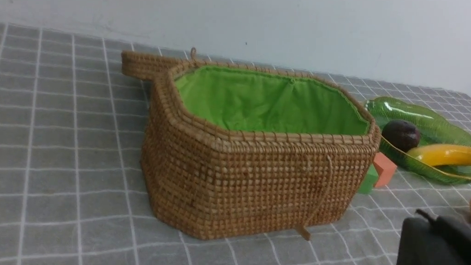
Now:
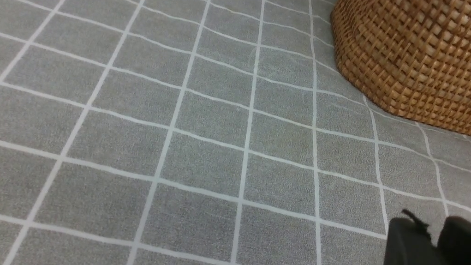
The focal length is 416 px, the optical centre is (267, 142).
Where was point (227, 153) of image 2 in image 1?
out of view
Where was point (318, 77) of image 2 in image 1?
[137, 233]
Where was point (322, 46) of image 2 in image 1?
[137, 197]
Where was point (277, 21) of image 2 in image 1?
[93, 187]
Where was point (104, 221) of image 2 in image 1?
out of view
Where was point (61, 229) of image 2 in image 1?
out of view
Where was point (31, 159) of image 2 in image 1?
out of view
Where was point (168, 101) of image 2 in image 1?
out of view
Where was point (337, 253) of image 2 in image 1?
out of view
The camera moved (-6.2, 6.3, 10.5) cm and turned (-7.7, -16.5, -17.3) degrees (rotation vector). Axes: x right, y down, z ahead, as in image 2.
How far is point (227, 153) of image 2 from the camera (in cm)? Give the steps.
In image 1: out of view, so can't triangulate
Estimated depth ≈ 26.3 cm
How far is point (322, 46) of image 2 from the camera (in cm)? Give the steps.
In image 1: (137, 197)
Lens distortion: small
With the camera's turn undone = (137, 197) rotated by (7.7, 16.5, 17.3) degrees = (258, 118)
Shift in y = 118 − 46 = 72 px
Pixels from centre = 118 − 142 = -24 px
Depth = (focal length × move down − pixels from centre × move ahead) ÷ shift = (416 × 6.3 − (-24) × 10.5) ÷ 72 = (2620.8 − (-252)) ÷ 72 = 2872.8 ÷ 72 = 39.9 cm
